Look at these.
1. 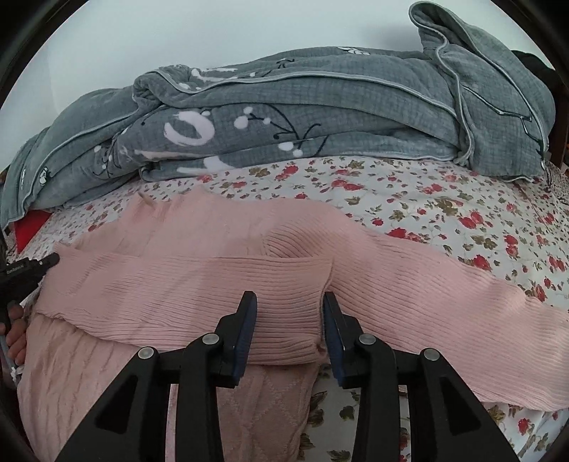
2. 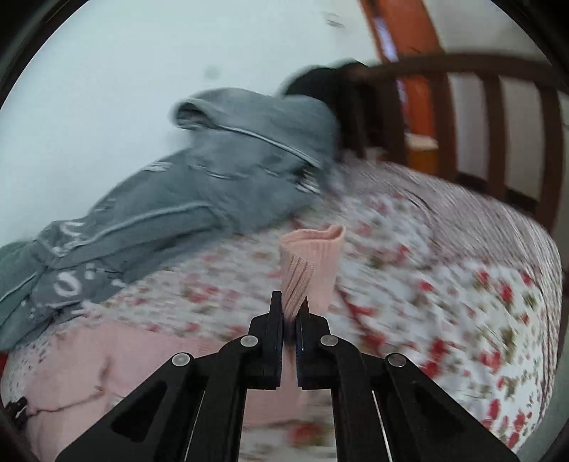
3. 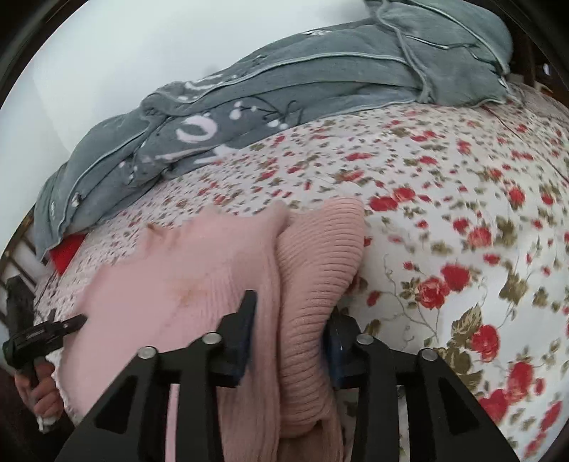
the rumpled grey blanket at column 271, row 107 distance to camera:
36 centimeters
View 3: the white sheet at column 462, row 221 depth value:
12 centimeters
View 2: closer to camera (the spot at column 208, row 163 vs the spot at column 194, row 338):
The spot at column 194, row 338
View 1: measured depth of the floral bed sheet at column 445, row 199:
21 centimeters
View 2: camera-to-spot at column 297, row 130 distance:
41 centimeters
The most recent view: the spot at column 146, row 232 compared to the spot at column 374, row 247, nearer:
The spot at column 374, row 247
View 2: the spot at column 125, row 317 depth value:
31 centimeters
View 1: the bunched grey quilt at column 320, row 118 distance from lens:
28 centimeters
